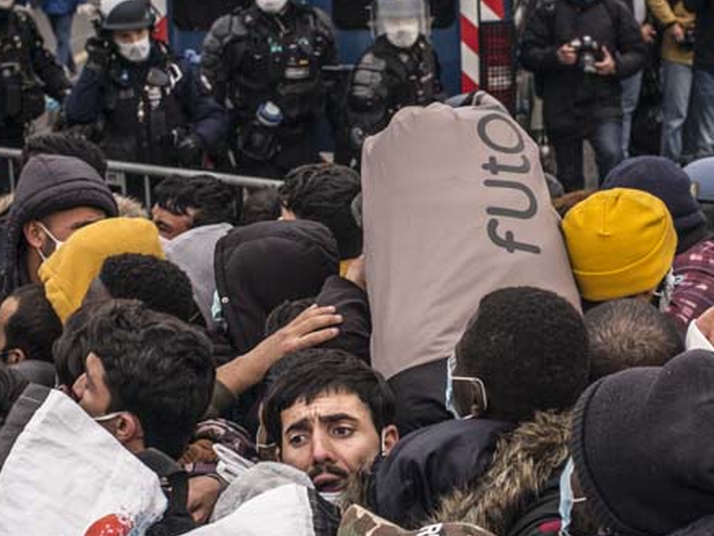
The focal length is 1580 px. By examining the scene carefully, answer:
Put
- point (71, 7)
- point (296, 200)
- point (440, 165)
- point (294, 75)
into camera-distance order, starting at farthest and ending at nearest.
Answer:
point (71, 7) > point (294, 75) > point (296, 200) > point (440, 165)

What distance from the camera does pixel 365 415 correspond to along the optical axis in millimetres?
3607

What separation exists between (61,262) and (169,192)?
123 centimetres

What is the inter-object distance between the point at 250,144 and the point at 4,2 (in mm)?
1773

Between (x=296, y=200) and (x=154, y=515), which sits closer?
(x=154, y=515)

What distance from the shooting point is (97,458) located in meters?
2.90

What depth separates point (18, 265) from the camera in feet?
17.4

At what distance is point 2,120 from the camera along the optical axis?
868cm

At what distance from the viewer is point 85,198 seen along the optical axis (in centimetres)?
513

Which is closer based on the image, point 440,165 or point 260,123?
point 440,165

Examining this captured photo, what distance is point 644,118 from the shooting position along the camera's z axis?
34.1ft

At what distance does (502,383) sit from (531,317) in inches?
6.1

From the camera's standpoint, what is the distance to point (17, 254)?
5273 millimetres

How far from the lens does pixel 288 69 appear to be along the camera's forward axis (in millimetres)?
7958

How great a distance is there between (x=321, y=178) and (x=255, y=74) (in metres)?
2.98

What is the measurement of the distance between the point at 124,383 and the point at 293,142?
4.84 metres

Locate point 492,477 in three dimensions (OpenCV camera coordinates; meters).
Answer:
(0.28, 0.43, 3.19)

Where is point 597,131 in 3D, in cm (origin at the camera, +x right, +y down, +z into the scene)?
(146, -83, 953)

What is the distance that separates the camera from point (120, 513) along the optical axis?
285 cm

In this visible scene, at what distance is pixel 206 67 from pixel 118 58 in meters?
0.45

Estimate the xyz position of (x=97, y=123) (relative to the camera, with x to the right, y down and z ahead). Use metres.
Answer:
(-1.31, -0.73, 8.03)

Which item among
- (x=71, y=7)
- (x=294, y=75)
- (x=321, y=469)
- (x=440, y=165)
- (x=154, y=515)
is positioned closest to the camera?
(x=154, y=515)

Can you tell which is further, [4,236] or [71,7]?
[71,7]
